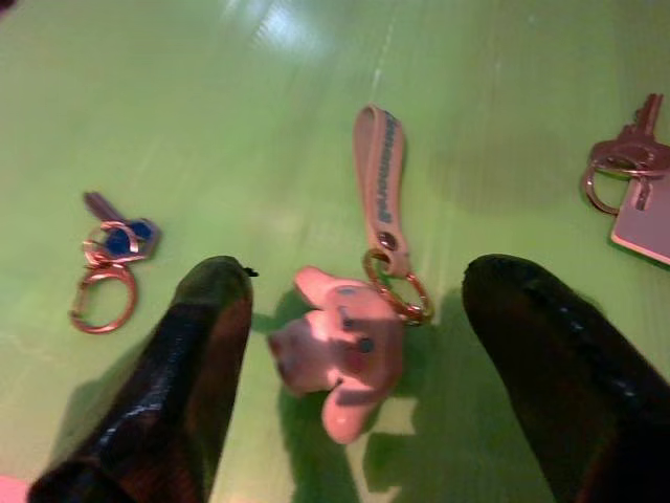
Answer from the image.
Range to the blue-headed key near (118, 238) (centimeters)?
Approximately 15.6 cm.
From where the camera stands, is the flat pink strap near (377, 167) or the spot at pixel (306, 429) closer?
Should be the spot at pixel (306, 429).
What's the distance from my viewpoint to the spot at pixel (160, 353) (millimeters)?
Its depth is about 64 mm.
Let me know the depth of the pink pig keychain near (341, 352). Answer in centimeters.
The depth is 11.5 cm.
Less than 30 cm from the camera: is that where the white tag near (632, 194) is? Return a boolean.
True
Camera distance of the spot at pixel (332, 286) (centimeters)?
That's 13.1 cm.
